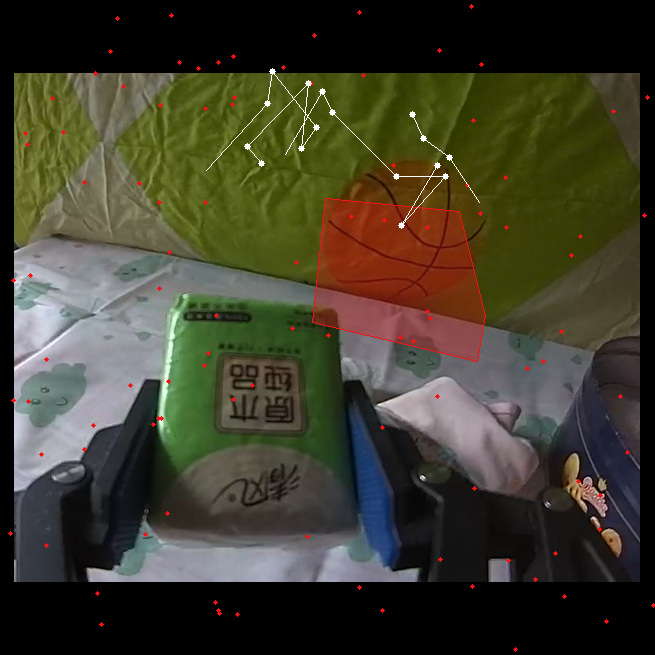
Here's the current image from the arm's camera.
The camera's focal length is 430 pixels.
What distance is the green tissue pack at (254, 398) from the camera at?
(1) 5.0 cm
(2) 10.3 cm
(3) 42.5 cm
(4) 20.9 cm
(2)
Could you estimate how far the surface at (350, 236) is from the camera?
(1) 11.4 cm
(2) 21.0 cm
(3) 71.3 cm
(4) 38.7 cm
(4)
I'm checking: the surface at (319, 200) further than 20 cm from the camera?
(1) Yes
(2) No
(1)
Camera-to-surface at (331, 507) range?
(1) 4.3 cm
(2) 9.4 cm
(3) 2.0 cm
(2)
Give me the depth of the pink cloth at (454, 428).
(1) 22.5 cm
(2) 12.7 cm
(1)
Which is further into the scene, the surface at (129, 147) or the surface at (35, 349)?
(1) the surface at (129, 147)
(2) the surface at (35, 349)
(1)
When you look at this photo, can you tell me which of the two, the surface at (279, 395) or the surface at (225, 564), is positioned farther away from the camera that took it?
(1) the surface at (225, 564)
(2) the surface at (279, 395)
(1)
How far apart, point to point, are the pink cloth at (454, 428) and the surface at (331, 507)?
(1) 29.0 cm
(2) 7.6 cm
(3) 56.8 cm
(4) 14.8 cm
(4)
